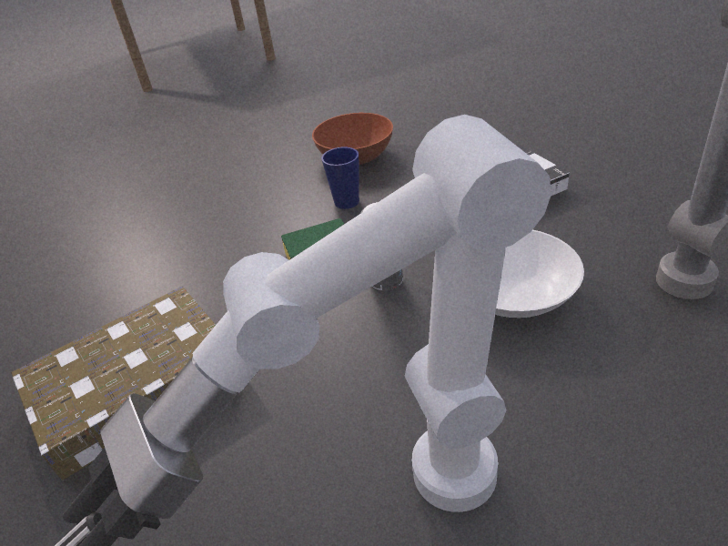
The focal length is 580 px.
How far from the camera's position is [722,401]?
2.219 ft

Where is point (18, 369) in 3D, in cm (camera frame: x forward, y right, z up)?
(76.7, -45.9, -12.9)

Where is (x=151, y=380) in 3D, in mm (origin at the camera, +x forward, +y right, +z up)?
(726, -267, -136)

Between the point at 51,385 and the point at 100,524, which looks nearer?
the point at 100,524

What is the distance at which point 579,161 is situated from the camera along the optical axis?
3.687 ft

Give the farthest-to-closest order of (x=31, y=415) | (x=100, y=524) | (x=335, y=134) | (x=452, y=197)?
(x=335, y=134)
(x=31, y=415)
(x=100, y=524)
(x=452, y=197)

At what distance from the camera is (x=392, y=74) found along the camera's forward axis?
157.9cm

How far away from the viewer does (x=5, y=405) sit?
794mm

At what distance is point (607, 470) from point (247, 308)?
0.44m

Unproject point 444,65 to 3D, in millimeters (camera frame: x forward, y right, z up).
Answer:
(1590, 222, 573)

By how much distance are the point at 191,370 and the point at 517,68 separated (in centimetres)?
132.3

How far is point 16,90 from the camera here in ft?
5.96

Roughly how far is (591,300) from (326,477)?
450mm

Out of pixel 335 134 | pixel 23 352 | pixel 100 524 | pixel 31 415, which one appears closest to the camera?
pixel 100 524

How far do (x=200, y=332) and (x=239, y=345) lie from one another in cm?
34.4

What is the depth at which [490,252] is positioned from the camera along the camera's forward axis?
42.0 centimetres

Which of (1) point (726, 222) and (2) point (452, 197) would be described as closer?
(2) point (452, 197)

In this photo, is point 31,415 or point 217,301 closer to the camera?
point 31,415

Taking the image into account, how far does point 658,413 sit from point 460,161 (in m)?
0.47

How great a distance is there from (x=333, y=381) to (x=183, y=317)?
0.769 ft

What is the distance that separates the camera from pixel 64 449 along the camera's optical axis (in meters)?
0.67

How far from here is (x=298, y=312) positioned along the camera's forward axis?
463 millimetres

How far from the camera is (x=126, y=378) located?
734 mm
